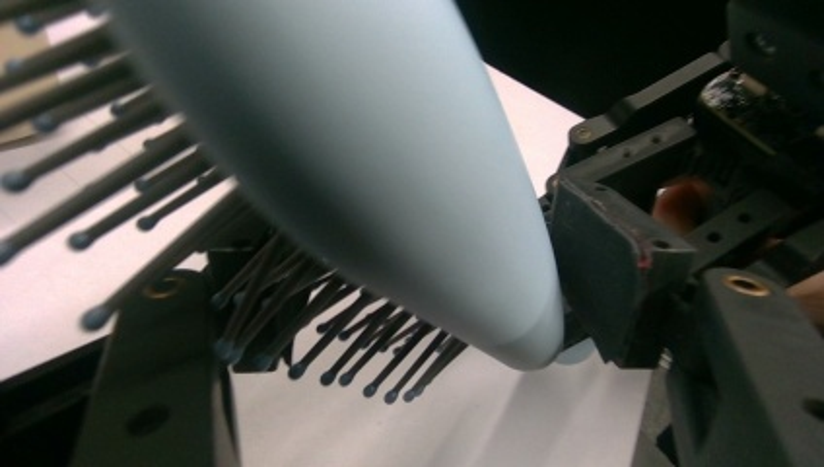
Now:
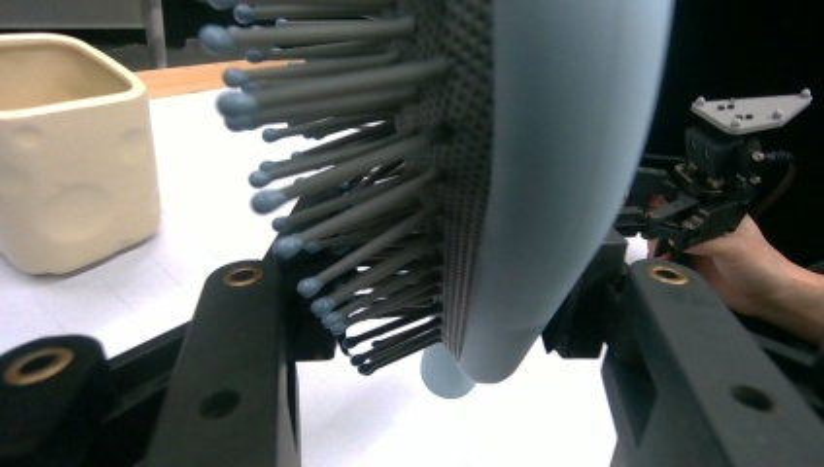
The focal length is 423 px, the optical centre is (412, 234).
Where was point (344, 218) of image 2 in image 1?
moved
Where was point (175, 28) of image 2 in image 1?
out of view
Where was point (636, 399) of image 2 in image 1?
on the gripper
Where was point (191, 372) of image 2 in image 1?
on the gripper
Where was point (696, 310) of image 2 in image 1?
on the gripper
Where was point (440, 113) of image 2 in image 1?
moved
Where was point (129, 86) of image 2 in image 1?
out of view
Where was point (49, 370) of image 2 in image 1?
out of view
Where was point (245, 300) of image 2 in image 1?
on the gripper
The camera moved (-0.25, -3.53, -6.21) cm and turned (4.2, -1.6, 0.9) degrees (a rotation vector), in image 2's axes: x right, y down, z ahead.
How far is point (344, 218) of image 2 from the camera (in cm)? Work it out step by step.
Same point in image 1: it moved, so can't triangulate
Estimated depth ≈ 6.8 cm
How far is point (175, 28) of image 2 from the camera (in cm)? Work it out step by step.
Same point in image 1: out of view, so can't triangulate
Estimated depth ≈ 170.5 cm
